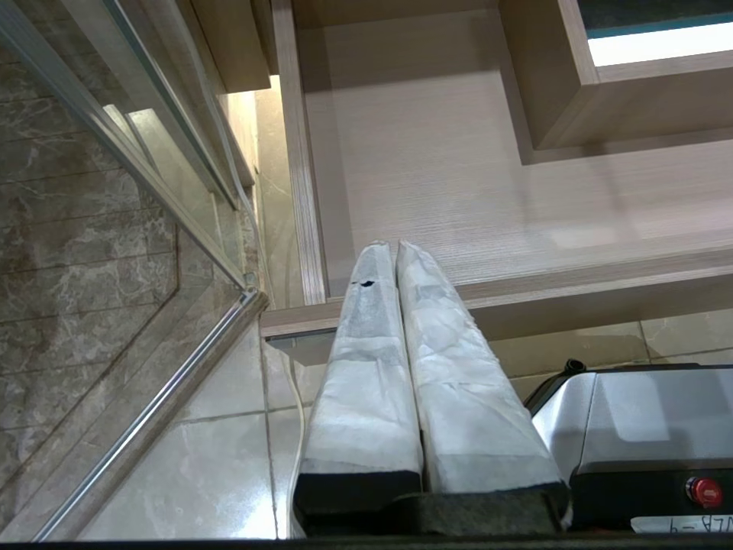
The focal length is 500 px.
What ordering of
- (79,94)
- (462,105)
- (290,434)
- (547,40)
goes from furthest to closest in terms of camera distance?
(290,434) > (462,105) > (547,40) > (79,94)

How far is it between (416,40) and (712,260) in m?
0.401

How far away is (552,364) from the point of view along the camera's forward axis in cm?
73.3

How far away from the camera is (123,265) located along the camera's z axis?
2.308 ft

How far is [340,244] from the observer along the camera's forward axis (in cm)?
51.2

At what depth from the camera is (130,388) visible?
0.651 metres

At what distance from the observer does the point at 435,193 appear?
537 millimetres

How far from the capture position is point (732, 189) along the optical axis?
577mm

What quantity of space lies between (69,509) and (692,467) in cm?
71.3

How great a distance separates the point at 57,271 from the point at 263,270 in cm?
29.8

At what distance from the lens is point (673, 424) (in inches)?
19.77

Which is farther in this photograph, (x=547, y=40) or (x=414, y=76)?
(x=414, y=76)

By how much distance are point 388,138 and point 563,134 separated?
185 millimetres

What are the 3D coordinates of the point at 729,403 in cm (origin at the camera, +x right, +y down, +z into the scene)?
(36.7, 13.1, 51.0)

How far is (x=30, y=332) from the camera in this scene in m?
0.664

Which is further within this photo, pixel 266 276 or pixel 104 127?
pixel 266 276

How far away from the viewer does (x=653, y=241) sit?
0.549m

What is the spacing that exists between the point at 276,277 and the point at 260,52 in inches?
12.48

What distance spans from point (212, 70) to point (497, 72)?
12.81 inches

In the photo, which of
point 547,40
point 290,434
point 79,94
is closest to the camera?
point 79,94

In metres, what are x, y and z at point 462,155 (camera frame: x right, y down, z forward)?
(0.103, -0.132, 0.550)

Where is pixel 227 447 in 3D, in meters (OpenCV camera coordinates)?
(-0.194, 0.236, 0.659)
